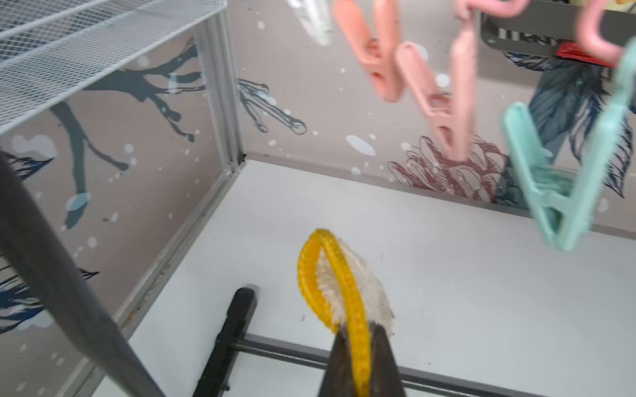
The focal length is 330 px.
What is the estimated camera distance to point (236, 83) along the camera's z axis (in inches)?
24.88

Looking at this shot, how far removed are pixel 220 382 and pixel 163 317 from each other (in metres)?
0.126

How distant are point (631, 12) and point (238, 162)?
2.167ft

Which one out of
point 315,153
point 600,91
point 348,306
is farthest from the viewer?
point 315,153

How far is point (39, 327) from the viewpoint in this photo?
424 mm

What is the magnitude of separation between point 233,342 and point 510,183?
21.31 inches

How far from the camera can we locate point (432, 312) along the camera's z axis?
0.473 metres

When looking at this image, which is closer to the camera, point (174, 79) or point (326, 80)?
point (174, 79)

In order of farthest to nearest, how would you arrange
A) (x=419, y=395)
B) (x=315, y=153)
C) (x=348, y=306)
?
(x=315, y=153) > (x=419, y=395) > (x=348, y=306)

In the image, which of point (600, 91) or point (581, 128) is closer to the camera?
point (600, 91)

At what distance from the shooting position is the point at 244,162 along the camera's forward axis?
0.703 m

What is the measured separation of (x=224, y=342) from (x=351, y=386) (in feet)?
1.299

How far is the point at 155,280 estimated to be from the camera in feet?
1.767

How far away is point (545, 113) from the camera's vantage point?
1.675 feet

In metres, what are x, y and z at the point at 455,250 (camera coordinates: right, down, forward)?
(0.231, 0.079, 0.538)

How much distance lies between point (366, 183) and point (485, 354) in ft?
1.096

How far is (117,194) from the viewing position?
1.576 feet

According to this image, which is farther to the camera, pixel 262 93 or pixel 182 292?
pixel 262 93

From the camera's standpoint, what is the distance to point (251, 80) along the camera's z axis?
2.038ft

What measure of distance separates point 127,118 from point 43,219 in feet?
1.149

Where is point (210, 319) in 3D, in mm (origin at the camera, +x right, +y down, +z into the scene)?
(-138, 145, 476)

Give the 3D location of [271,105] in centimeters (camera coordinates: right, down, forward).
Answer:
(-8.9, -17.5, 64.6)

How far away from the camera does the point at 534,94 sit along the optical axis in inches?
19.54
